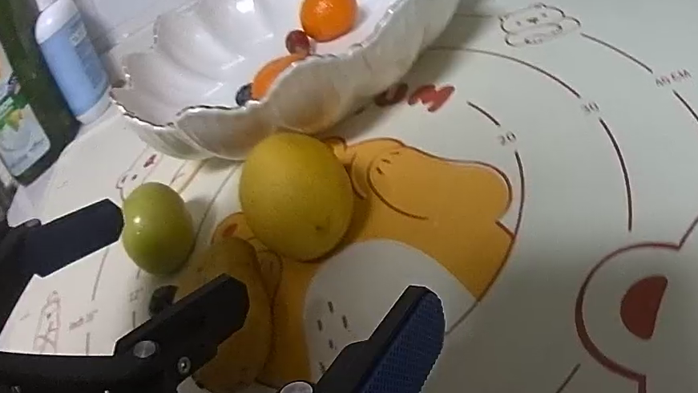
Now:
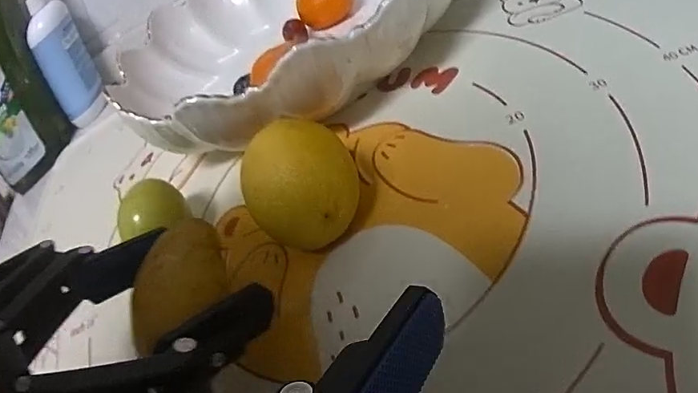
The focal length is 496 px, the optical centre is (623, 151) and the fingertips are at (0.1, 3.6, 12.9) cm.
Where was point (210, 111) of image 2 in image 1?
[211, 121]
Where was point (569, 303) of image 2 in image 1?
[549, 324]
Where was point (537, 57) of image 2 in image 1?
[532, 78]
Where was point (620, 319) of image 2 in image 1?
[597, 342]
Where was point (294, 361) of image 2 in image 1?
[286, 367]
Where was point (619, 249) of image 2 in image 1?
[600, 273]
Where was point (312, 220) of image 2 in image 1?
[305, 231]
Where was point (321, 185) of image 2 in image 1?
[316, 198]
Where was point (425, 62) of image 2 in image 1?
[422, 79]
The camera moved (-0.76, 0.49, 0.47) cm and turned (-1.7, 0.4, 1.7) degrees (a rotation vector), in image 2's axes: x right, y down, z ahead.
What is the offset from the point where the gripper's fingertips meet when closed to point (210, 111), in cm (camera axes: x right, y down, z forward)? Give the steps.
Same point in image 1: (211, 121)
Lens distortion: too large to triangulate
Depth ≈ 16.6 cm
Right of the camera ≈ -18.8 cm
Down from the camera ≈ -1.8 cm
Offset = (right, down, depth) − fingertips = (-18.8, -1.8, 16.6) − (0.1, 3.6, 12.9) = (-18.9, -5.4, 3.7) cm
If I closed now, would that point be between the fingertips? no
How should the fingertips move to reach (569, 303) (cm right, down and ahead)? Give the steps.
Same point in image 1: (549, 324)
Lens distortion: too large to triangulate
Depth ≈ 17.4 cm
Right of the camera ≈ -2.0 cm
Down from the camera ≈ 5.5 cm
Offset = (right, down, depth) − fingertips = (-2.0, 5.5, 17.4) − (0.1, 3.6, 12.9) = (-2.1, 1.9, 4.5) cm
If I closed now, would that point be between the fingertips? no
